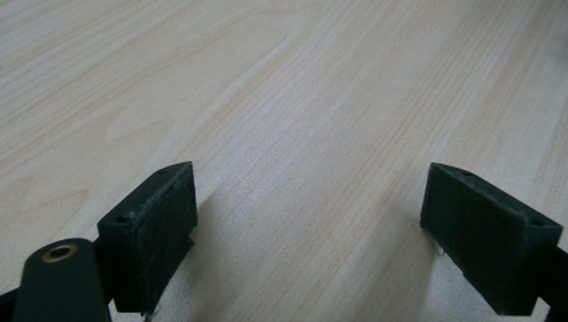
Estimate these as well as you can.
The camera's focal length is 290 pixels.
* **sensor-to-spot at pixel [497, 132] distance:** 12.1 centimetres
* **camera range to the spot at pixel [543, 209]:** 10.5 centimetres
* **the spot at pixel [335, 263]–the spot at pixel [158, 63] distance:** 11.9 centimetres
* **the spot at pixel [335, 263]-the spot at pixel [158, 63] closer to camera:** the spot at pixel [335, 263]
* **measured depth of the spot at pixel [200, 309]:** 8.8 centimetres
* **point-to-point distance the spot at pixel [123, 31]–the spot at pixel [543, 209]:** 20.2 centimetres
